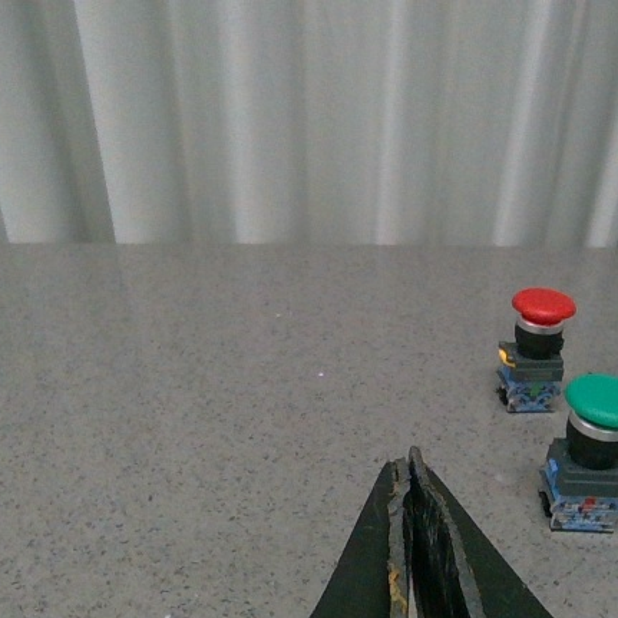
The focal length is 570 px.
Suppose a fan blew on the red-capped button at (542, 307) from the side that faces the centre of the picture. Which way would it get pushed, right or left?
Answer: right
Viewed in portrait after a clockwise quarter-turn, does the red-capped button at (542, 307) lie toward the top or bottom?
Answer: bottom
